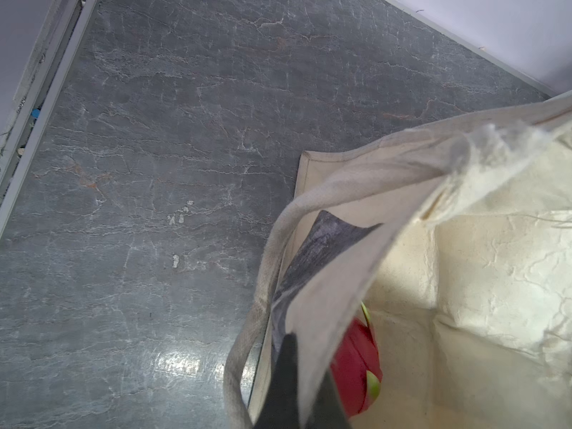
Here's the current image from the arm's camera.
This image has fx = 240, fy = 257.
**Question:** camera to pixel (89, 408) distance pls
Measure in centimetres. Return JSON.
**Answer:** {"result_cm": 26.6}

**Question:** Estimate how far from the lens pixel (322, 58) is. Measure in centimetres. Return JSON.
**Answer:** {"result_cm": 36.9}

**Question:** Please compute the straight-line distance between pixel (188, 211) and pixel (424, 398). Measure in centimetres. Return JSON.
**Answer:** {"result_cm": 34.1}

